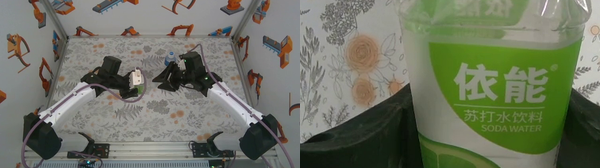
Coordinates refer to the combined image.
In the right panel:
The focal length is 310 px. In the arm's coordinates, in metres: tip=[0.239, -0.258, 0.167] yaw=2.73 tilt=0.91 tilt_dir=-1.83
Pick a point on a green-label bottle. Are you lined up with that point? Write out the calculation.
Green-label bottle: pixel (491, 80)
Where the gripper would land if it went straight down: (490, 80)
Gap right in the picture: about 0.012 m
Gap up in the picture: about 0.007 m
Picture right, in the arm's axes = (cos(yaw), sin(yaw)) = (cos(2.73), sin(2.73)) = (-0.916, 0.400)
Picture up, in the arm's axes = (-sin(yaw), cos(yaw)) = (-0.400, -0.916)
Move = gap right * picture right + gap up * picture up = 0.012 * (-0.916, 0.400) + 0.007 * (-0.400, -0.916) = (-0.014, -0.002) m
Target = tip + move = (0.239, -0.258) + (-0.014, -0.002) = (0.225, -0.260) m
Distance to move = sqrt((-0.014)^2 + (-0.002)^2) = 0.014 m
Lined up (within 0.02 m)? 0.014 < 0.02, so yes
